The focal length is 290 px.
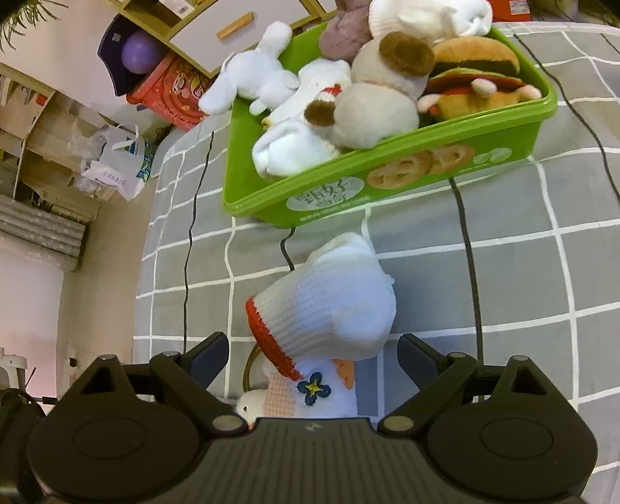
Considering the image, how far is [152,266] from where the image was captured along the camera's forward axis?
1.158 feet

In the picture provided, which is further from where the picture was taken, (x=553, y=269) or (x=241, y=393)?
(x=241, y=393)

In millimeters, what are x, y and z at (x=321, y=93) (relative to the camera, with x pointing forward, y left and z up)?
(200, -9, 122)

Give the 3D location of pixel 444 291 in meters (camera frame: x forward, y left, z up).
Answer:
(0.178, -0.090, -0.025)

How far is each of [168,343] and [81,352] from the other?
1.744m

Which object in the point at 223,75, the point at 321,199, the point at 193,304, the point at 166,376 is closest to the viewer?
the point at 166,376

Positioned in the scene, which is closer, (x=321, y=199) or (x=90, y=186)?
(x=321, y=199)

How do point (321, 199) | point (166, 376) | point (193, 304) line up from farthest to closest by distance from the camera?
point (193, 304), point (321, 199), point (166, 376)

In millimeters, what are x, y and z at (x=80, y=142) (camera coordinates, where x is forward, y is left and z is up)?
(1005, 1104, 548)

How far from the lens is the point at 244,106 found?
0.273 meters

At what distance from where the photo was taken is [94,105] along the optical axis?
3.376 feet

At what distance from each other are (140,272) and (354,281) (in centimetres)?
34.6

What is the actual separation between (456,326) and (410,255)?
0.192ft

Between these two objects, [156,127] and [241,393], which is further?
[156,127]

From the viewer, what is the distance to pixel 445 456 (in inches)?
1.58

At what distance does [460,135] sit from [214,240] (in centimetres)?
25.0

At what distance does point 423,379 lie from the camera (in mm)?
94

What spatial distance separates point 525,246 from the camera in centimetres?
15.6

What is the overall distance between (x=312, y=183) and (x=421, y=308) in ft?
0.355

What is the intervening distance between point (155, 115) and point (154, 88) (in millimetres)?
474

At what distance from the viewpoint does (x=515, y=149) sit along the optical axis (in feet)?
0.516

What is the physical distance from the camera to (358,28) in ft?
0.661

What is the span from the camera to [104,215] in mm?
1526
